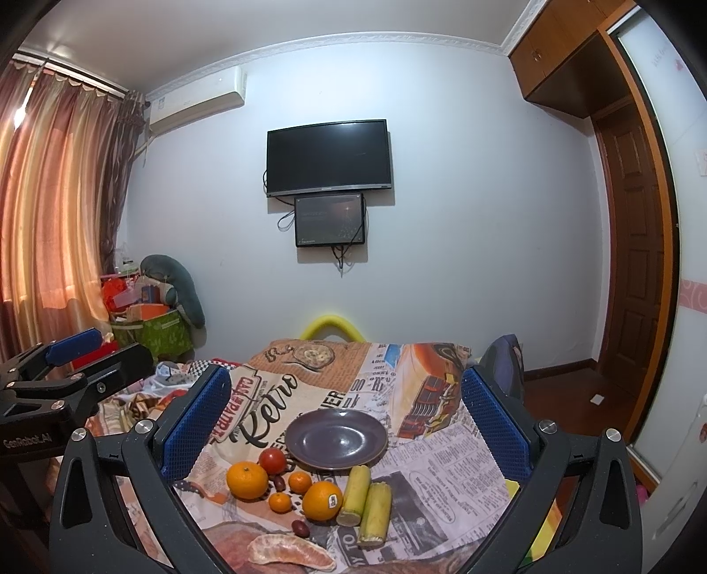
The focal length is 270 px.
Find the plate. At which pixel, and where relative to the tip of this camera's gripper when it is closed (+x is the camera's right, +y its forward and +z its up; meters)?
(309, 437), offset (-0.073, 0.351, -0.248)

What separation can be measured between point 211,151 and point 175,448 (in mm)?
1999

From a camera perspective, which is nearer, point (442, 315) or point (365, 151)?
point (365, 151)

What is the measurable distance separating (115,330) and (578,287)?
10.448 feet

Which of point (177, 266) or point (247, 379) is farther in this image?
point (177, 266)

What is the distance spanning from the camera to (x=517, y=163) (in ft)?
4.51

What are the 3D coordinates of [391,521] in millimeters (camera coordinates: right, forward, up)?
(65, 280, -321)

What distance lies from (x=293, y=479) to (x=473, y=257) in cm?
151.7

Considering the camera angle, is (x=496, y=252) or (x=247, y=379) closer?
(x=247, y=379)

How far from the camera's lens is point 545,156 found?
1337 mm

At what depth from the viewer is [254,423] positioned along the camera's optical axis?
52.1 cm

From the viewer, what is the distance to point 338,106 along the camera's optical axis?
4.695 ft

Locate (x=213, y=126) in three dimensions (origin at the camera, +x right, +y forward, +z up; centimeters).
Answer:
(-93.9, 151.7, 118.4)

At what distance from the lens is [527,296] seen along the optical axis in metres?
1.50

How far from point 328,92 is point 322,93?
0.04 m

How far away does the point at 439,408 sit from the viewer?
56.7cm

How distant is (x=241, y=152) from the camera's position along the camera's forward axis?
153.0cm

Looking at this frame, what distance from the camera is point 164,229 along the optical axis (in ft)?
5.40
